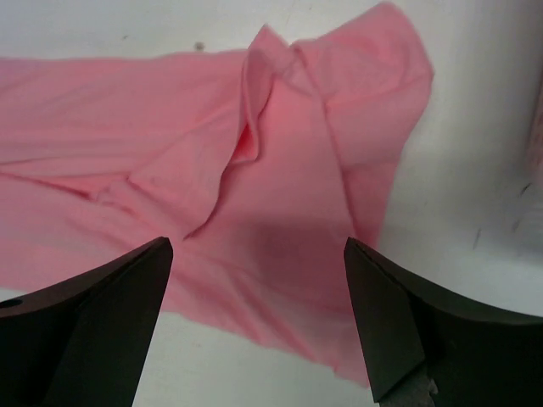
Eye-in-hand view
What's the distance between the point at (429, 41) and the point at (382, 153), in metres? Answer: The distance separating the point at (429, 41) and the point at (382, 153) is roughly 0.072 m.
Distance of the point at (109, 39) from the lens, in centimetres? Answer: Measured from the camera, the point at (109, 39) is 23.3 cm away.
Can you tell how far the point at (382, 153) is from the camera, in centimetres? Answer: Looking through the camera, the point at (382, 153) is about 22.0 cm away.
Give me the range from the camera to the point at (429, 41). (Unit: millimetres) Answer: From the lens, the point at (429, 41) is about 200 mm away.
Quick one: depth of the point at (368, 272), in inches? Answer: The point at (368, 272) is at a depth of 4.6 in.
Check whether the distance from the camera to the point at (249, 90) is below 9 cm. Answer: no
